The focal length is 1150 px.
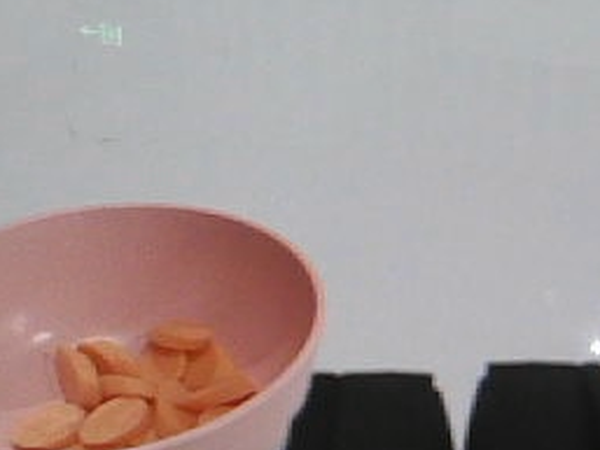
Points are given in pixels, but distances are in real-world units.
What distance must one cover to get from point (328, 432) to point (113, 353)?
30.3 cm

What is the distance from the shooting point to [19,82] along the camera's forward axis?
659 millimetres

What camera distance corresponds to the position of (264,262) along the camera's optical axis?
0.399 m

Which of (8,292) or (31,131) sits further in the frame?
(31,131)

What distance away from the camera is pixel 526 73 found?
660 millimetres

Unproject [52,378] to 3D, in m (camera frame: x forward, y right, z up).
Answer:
(0.407, -0.082, -0.051)

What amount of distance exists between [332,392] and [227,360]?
0.291 metres

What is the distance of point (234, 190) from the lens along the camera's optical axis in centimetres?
54.6

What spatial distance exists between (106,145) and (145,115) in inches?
1.48

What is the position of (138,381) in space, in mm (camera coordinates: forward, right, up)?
(396, -53, -51)

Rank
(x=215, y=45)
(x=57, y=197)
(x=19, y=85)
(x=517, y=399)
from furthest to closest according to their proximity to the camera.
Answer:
(x=215, y=45), (x=19, y=85), (x=57, y=197), (x=517, y=399)

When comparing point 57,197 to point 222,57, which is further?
point 222,57

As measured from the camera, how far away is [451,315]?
45.2cm

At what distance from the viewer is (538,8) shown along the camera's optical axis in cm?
75.3

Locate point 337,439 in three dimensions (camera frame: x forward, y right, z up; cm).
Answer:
(10.7, 0.4, -2.0)

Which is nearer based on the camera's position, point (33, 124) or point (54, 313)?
point (54, 313)

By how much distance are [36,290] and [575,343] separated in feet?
0.645

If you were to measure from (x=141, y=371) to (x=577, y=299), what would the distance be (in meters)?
0.175

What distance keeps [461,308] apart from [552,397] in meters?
0.347

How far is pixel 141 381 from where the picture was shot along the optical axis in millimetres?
396

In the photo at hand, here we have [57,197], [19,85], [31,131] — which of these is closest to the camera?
[57,197]

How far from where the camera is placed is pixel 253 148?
0.584 meters

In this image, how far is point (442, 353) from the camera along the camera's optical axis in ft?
1.414
